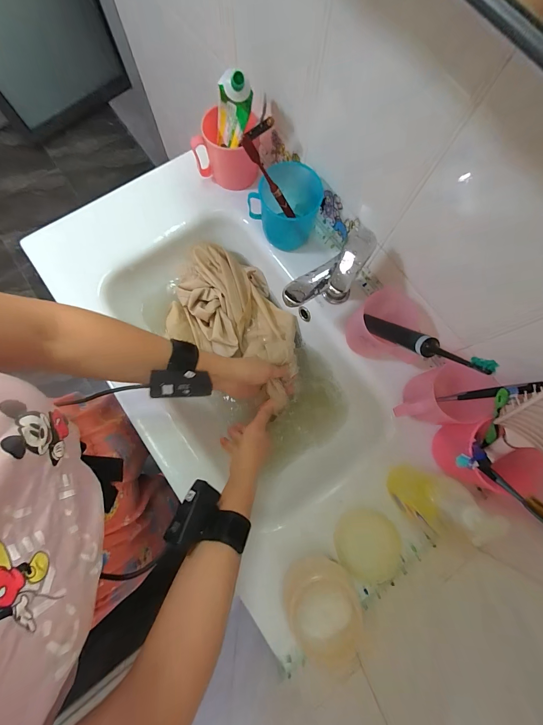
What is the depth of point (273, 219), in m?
0.470
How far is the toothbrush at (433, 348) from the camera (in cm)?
38.4
